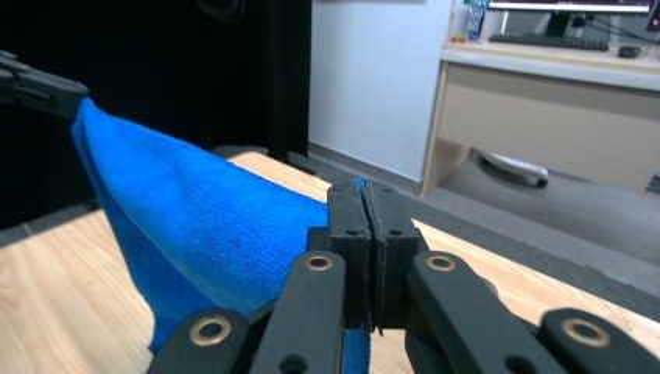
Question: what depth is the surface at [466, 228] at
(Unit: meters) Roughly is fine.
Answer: 1.5 m

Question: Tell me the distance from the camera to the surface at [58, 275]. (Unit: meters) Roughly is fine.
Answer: 0.4 m

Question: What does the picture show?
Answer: Two black robot grippers hold up a blue cloth over a light wooden table, with a desk and computer equipment in the background.

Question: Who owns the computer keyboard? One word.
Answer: Unknown

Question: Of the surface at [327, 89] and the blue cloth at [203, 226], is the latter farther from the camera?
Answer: no

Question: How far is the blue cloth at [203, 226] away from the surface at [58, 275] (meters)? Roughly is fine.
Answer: 0.4 m

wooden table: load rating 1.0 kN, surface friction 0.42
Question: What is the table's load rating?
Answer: The table's load rating is 1.0 kN.

